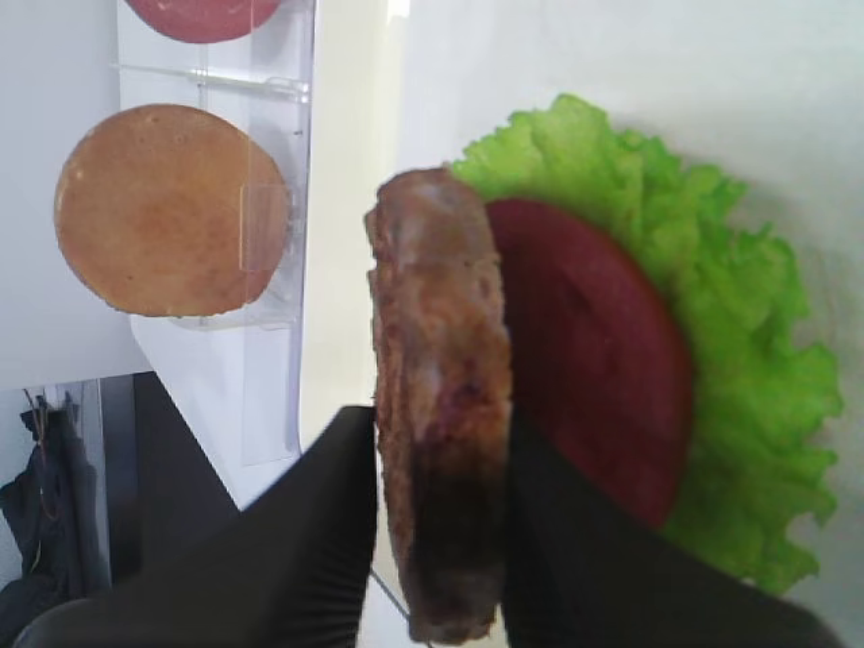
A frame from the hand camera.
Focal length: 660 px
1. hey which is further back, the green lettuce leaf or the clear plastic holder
clear plastic holder
